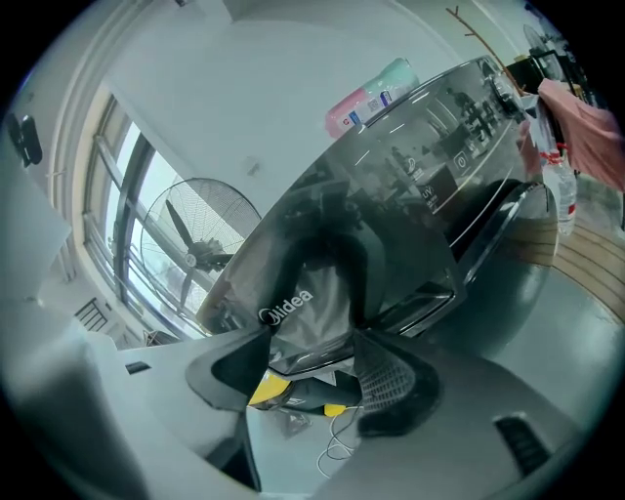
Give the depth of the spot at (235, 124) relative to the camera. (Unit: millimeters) around 652 mm
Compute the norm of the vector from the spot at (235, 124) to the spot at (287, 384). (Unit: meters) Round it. around 1.27 m
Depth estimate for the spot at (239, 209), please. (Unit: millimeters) around 635 mm
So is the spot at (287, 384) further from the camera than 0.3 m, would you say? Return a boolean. true
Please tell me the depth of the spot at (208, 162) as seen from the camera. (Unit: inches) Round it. around 29 in
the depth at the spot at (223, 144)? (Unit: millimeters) around 696 mm
